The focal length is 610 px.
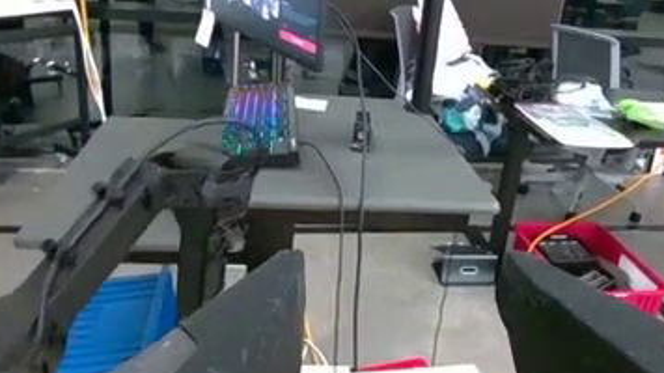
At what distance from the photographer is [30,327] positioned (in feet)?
1.484

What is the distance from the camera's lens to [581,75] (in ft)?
9.364

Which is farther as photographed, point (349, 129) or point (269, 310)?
point (349, 129)

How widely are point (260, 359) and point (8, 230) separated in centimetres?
297.0

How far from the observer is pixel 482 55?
3.408 meters

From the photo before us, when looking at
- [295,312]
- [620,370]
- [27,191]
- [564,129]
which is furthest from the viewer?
[27,191]

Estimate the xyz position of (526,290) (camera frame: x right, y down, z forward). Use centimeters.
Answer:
(3.0, 1.6, 9.3)

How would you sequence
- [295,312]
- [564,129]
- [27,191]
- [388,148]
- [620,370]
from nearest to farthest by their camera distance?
[620,370] → [295,312] → [388,148] → [564,129] → [27,191]

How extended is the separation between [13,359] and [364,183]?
2.185 feet

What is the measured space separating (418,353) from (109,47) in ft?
8.003

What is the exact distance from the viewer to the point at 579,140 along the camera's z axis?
203.3cm

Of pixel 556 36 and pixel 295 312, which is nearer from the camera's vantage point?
pixel 295 312

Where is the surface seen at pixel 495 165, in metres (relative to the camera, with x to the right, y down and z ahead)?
(0.892, -0.118, 3.259)

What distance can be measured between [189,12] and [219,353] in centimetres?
340.7

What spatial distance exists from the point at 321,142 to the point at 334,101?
29.0cm

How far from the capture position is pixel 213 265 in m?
0.635

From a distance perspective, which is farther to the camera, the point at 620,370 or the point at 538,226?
the point at 538,226

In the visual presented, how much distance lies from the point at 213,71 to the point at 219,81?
0.063 m

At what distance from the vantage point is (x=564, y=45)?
3.064 metres

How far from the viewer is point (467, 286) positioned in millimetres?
2550

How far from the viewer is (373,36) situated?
318.3 cm

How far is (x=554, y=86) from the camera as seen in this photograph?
8.197 feet

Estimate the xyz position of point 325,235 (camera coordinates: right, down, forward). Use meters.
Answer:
(-0.027, 0.231, 2.861)
